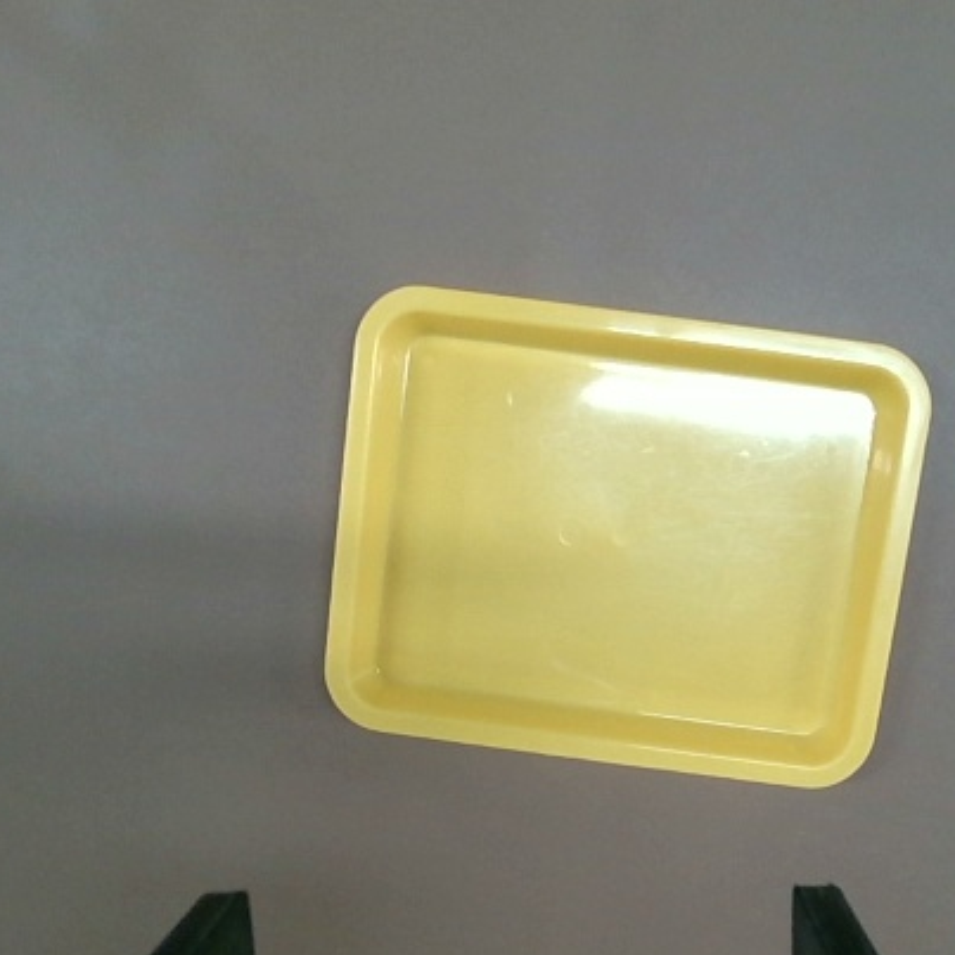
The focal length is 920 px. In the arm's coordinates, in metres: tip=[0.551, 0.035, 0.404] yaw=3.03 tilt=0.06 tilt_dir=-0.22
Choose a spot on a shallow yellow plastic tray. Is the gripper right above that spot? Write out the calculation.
Shallow yellow plastic tray: pixel (622, 541)
Going straight down, the gripper lands at: (598, 594)
Offset right in the image ≈ 0.015 m
Offset up in the image ≈ 0.033 m
Image right, in the arm's axes = (cos(yaw), sin(yaw)) = (cos(3.03), sin(3.03)) = (-0.994, 0.111)
Image up, in the arm's axes = (-sin(yaw), cos(yaw)) = (-0.111, -0.994)
Move = offset right · image right + offset up · image up = 0.015 · (-0.994, 0.111) + 0.033 · (-0.111, -0.994) = (-0.019, -0.031) m
Target = tip + move = (0.551, 0.035) + (-0.019, -0.031) = (0.532, 0.004) m
Distance to move = √((-0.019)² + (-0.031)²) = 0.036 m
Lined up (within 0.02 m)? 0.036 ≥ 0.02, so no
